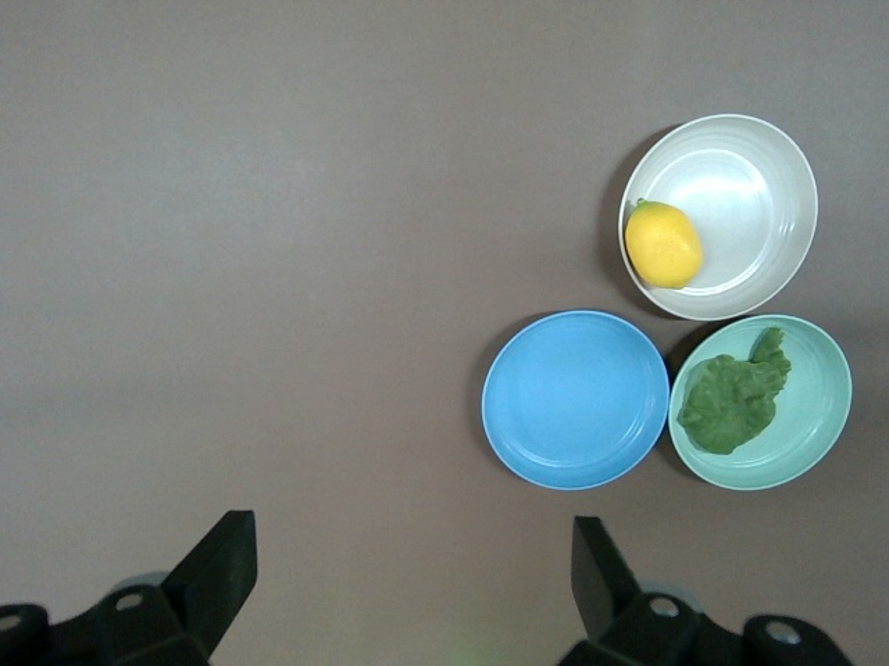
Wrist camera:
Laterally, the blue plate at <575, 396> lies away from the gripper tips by 5.7 in to the right.
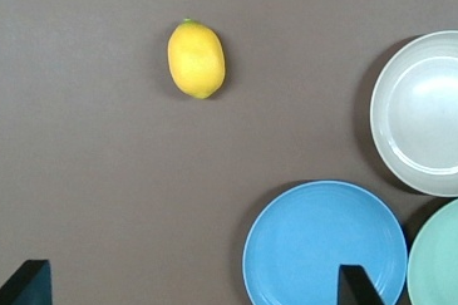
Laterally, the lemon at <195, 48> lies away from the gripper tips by 0.9 in to the left.
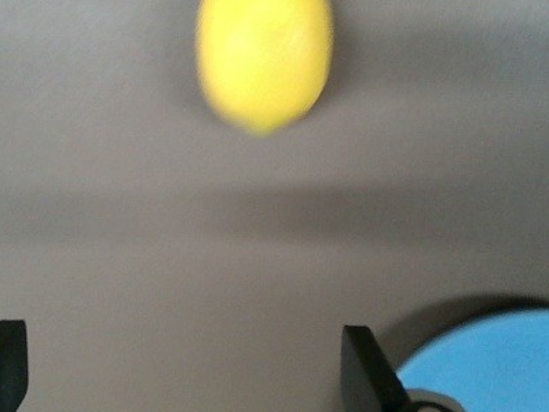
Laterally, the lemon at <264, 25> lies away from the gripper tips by 1.2 in to the right.
